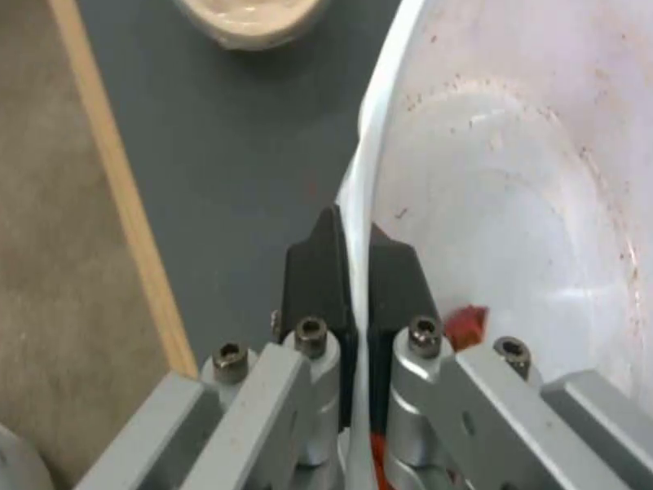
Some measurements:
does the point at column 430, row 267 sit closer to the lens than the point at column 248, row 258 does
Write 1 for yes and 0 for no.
1

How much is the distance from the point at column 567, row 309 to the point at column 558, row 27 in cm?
9.5 cm

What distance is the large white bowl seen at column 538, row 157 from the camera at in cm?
18.7 cm

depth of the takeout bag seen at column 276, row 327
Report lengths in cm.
takeout bag not found

